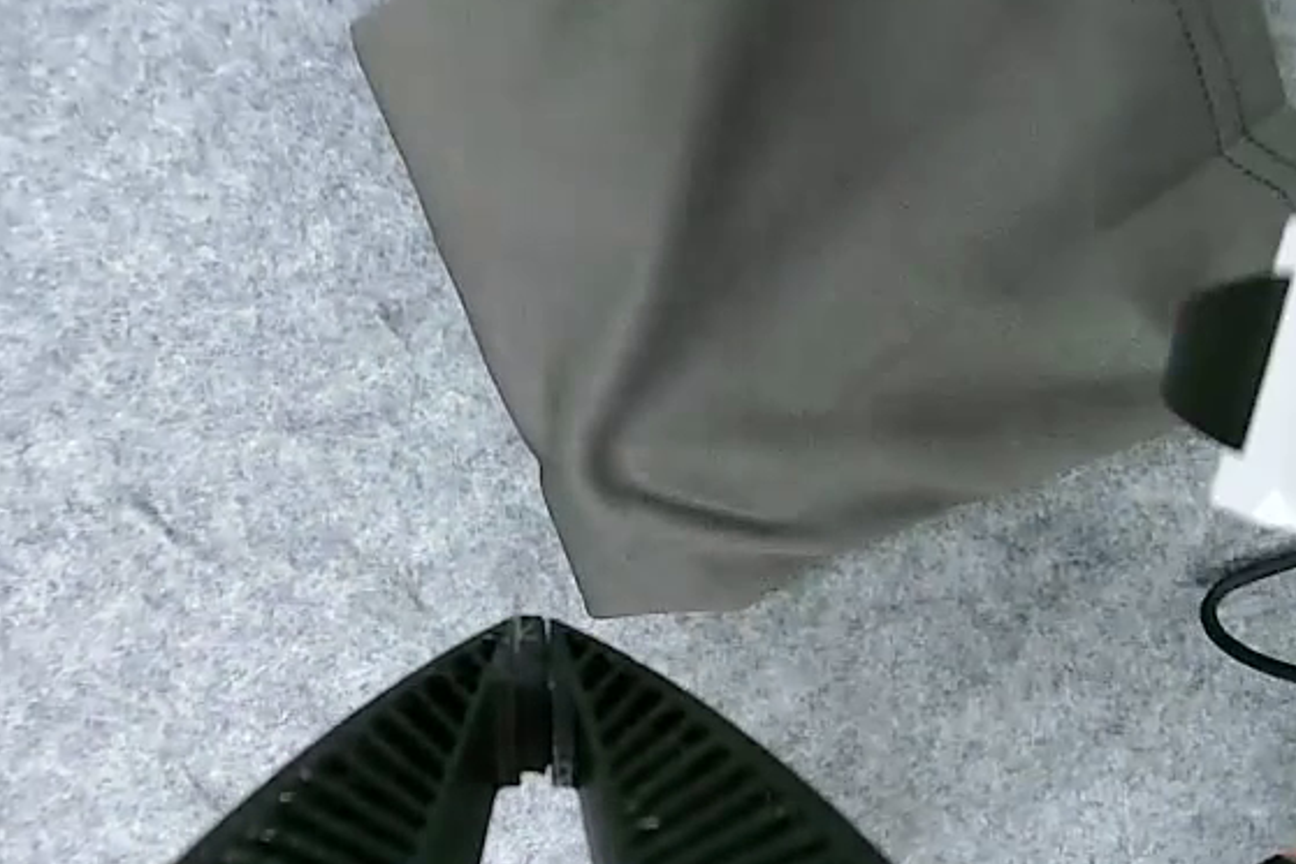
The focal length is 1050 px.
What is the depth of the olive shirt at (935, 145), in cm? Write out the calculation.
Physical size ≈ 18.4 cm
Edges: (477, 334), (1262, 11)
Size in pixels = √((1262 - 477)² + (334 - 11)²) = 849 px
Depth = focal length · physical size / size in pixels = 1050 · 18.4 / 849 = 22.8 cm
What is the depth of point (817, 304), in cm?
24.1
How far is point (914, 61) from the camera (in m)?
0.232
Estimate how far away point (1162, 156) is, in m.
0.232
